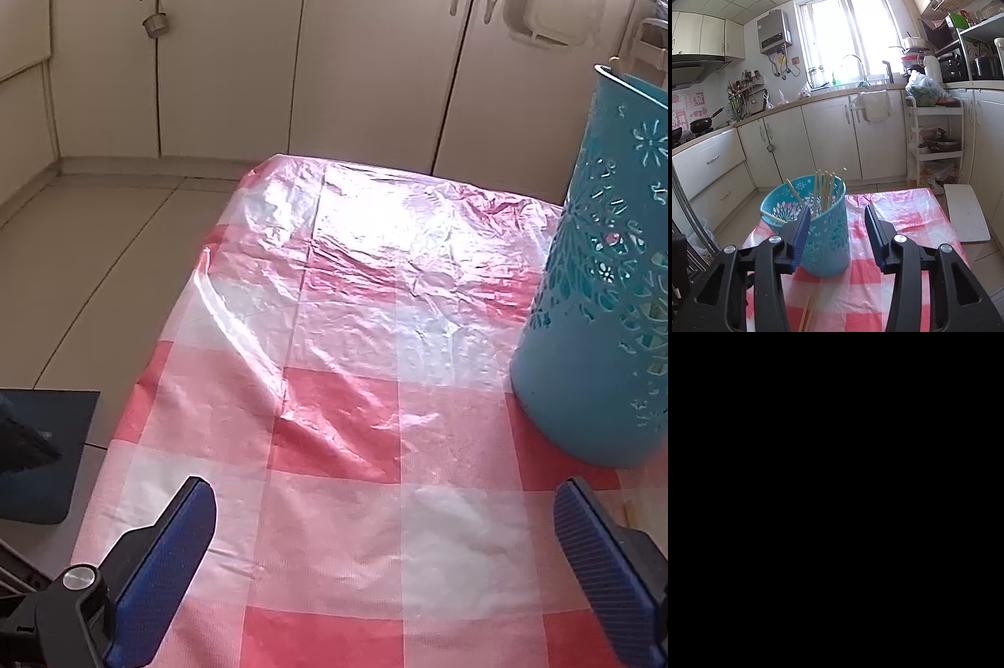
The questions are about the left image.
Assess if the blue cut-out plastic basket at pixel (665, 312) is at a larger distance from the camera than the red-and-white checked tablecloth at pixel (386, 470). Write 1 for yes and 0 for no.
0
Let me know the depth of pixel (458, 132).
103 cm
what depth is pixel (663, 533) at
17 cm
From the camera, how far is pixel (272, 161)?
37 cm
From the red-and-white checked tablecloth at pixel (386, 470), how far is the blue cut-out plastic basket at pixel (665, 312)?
13 cm
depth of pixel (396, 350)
24 cm
